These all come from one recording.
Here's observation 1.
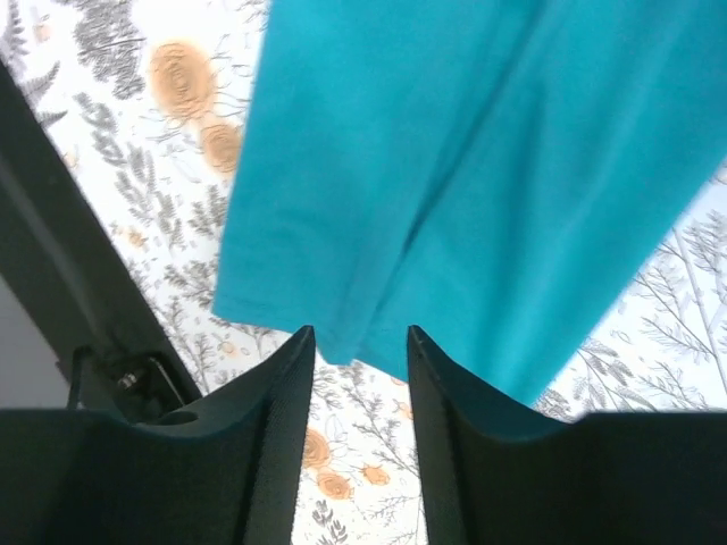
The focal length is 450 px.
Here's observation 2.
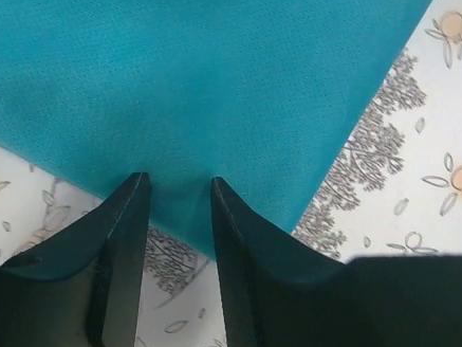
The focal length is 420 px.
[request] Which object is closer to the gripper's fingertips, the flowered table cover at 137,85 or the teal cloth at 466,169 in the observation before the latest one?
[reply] The teal cloth
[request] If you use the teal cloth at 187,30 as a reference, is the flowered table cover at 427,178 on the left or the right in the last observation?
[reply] Right
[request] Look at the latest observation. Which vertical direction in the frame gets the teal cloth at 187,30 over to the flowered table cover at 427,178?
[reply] Down
